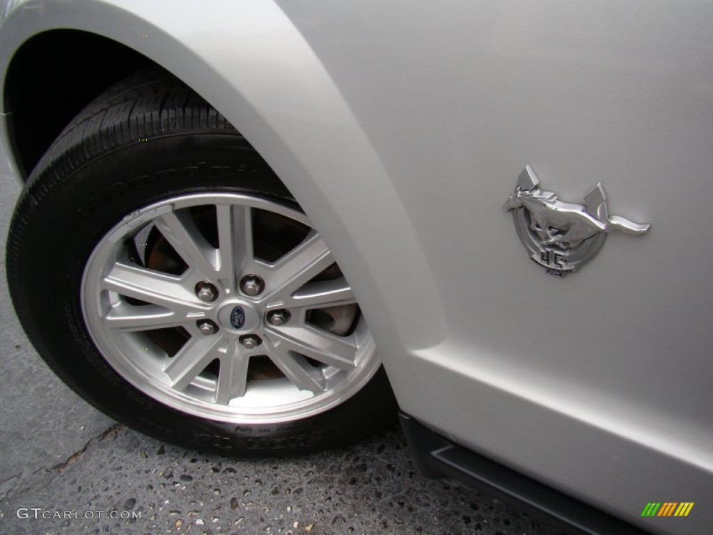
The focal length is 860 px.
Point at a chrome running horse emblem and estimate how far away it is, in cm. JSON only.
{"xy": [562, 224], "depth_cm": 96.6}
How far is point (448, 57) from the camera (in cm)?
95.9
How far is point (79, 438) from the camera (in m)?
1.527
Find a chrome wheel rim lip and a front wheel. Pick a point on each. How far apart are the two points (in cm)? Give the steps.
Chrome wheel rim lip: pixel (193, 310), depth ≈ 130.7 cm
Front wheel: pixel (190, 281), depth ≈ 129.4 cm
Gap in the image plane ≈ 4.4 cm
Depth gap = 130.7 - 129.4 = 1.3 cm
Straight-line distance = sqrt(gap in the image plane^2 + depth gap^2) = sqrt(4.4^2 + 1.3^2) = 4.6 cm
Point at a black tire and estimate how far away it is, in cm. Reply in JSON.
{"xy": [95, 200], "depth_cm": 121.5}
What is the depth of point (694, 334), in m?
0.964
